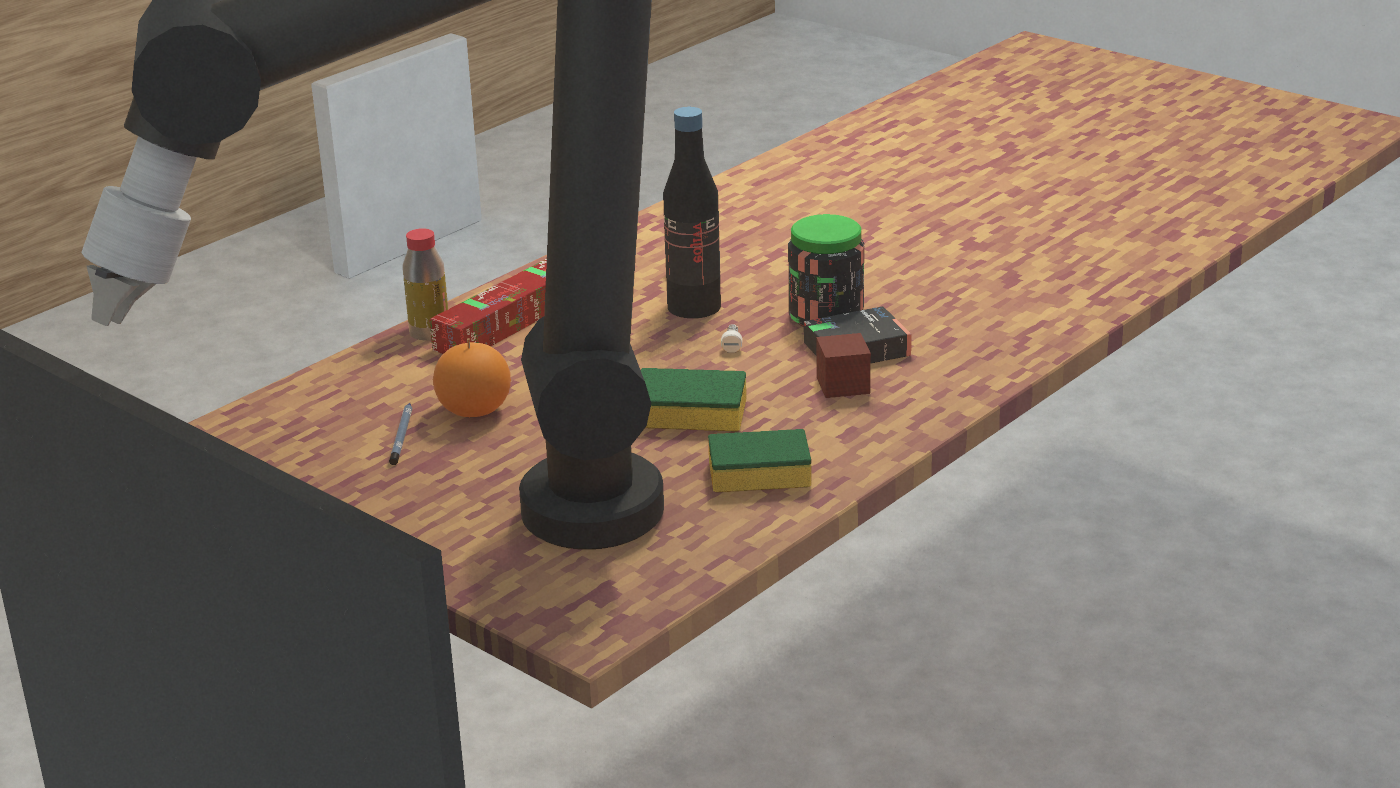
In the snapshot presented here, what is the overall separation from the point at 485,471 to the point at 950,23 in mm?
3795

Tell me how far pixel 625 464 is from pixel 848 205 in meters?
0.768

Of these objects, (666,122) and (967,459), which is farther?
(666,122)

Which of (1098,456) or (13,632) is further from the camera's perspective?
(1098,456)

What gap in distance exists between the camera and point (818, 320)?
87.88 inches

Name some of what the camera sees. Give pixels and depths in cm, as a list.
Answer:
- block (843, 365): 212.0 cm
- bottle (423, 282): 224.2 cm

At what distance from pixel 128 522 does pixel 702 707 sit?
4.751 feet

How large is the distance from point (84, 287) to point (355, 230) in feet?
1.920

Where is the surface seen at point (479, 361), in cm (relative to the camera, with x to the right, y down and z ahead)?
(-22.0, -3.2, 208.3)

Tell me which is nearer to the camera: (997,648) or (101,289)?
(101,289)

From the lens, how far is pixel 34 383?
1.808 meters

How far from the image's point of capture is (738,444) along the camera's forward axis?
6.544ft

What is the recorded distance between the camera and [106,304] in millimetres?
1746

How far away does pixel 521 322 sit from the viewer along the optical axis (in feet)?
7.503

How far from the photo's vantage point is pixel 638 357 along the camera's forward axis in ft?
7.304

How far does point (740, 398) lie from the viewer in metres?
2.074

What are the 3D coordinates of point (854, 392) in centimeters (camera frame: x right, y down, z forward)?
(15.8, -0.2, 213.7)

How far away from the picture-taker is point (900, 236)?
2.482 m
